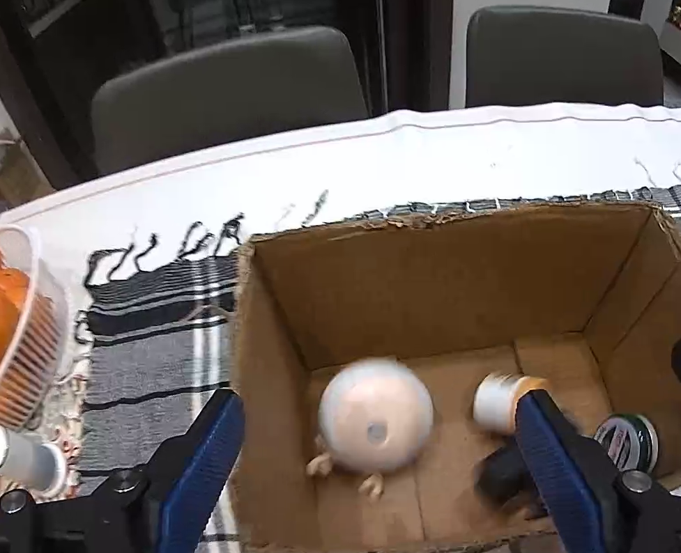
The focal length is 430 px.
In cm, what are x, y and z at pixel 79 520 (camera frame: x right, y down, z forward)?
(-5.4, 4.9, 6.5)

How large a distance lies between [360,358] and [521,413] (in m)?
0.205

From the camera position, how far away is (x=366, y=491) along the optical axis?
260 millimetres

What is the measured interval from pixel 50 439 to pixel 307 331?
0.280 metres

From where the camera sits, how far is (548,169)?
1.420ft

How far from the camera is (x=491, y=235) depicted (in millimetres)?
212

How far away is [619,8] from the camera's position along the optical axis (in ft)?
6.516

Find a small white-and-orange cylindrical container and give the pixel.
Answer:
(500, 400)

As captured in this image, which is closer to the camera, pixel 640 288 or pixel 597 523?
pixel 597 523

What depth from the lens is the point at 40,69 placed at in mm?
1207

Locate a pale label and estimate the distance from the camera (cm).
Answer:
(629, 441), 20.8 cm

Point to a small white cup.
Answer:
(23, 455)

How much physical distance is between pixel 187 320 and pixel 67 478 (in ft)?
0.615

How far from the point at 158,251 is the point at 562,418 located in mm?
422

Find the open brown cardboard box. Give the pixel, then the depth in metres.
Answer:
(441,292), 0.249 metres

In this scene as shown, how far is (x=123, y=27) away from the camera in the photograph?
4.746ft

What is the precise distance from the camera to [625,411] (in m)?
0.247

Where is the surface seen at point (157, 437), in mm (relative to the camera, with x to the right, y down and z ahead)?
(-150, 128, 306)

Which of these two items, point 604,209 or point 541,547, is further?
point 541,547

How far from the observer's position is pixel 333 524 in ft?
0.820

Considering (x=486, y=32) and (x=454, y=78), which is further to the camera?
(x=454, y=78)
